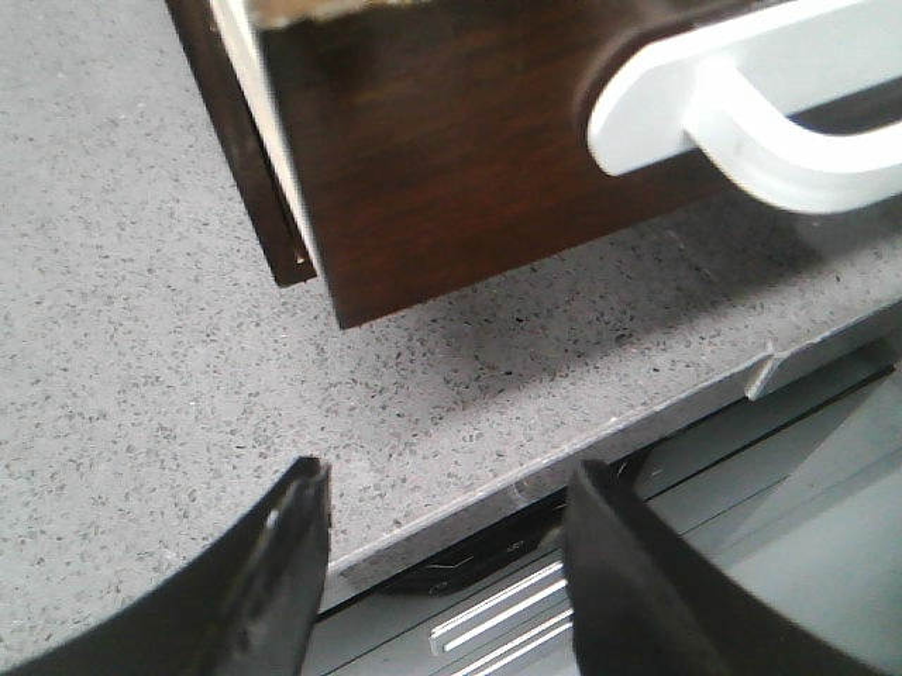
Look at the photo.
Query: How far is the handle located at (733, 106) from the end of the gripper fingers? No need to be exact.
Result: around 9 cm
